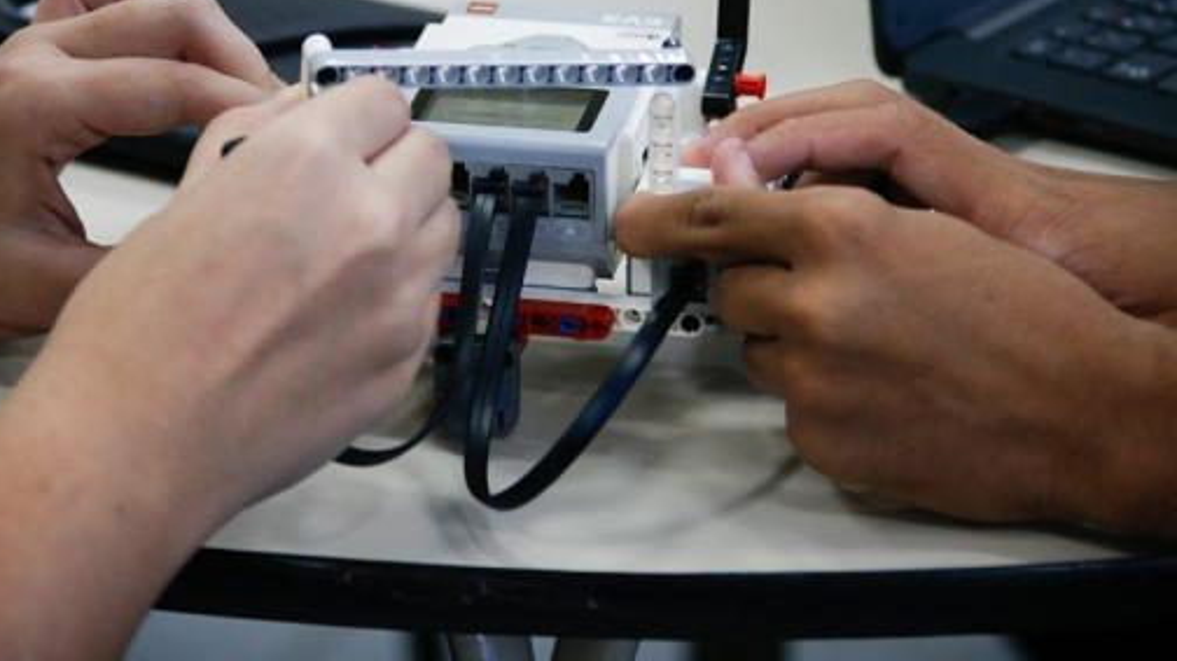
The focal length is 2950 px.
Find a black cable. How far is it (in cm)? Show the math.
Position in the image: (498, 332)
Endpoints: (468, 486), (528, 185)
Span in the image = √((528 - 468)² + (486 - 185)²) = 307 px
Real span ≈ 7.4 cm
Depth = focal length × real span / span in the image = 2950 × 7.4 / 307 = 71.1 cm
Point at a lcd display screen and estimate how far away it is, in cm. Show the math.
Position in the image: (512, 108)
Endpoints: (414, 106), (601, 108)
Span in the image = √((601 - 414)² + (108 - 106)²) = 187 px
Real span ≈ 4.6 cm
Depth = focal length × real span / span in the image = 2950 × 4.6 / 187 = 72.6 cm
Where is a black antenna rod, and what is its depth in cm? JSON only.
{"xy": [732, 3], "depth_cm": 78.1}
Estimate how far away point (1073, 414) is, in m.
0.694
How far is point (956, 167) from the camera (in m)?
0.755
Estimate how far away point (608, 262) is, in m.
0.725
